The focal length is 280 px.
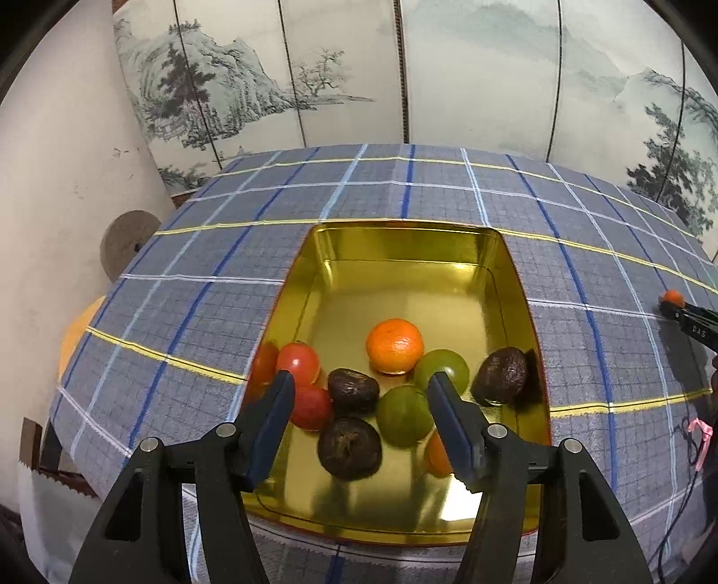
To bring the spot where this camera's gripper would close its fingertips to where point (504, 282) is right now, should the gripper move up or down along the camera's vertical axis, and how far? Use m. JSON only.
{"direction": "up", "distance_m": 0.053}

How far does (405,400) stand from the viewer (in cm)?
15.1

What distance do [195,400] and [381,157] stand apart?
488 millimetres

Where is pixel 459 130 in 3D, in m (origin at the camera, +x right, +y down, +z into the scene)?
(0.317, -0.550, 0.709)

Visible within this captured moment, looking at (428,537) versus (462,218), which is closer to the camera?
(428,537)

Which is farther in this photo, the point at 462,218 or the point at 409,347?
the point at 462,218

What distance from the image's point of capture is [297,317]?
0.23 meters

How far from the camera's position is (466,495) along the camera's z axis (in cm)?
13.5

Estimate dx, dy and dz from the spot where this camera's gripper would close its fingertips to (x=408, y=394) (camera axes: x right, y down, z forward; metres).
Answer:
(0.029, 0.018, 0.023)

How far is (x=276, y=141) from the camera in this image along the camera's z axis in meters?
1.03

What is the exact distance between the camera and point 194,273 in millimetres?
304

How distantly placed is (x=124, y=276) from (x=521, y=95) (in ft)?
3.54

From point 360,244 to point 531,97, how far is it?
0.83 metres

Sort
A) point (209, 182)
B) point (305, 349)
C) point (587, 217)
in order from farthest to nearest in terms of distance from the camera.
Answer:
point (209, 182)
point (587, 217)
point (305, 349)

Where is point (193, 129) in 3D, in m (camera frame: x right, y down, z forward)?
(-0.831, -0.871, 0.985)

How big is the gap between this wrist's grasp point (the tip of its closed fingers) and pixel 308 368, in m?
0.06

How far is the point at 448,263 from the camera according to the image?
0.26 m

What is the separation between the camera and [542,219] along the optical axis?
0.31 meters

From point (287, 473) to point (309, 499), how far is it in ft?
0.08

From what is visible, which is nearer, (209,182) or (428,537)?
(428,537)

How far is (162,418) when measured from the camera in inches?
7.23

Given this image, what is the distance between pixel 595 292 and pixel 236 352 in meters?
0.38

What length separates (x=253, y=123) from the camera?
96.7cm

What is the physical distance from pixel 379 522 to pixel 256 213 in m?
0.40

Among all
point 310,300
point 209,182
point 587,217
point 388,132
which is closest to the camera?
point 310,300

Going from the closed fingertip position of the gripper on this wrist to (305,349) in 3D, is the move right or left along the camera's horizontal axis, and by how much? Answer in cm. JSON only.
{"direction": "left", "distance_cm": 3.7}

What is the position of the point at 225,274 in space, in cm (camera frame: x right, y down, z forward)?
(-15.6, -3.5, 29.3)
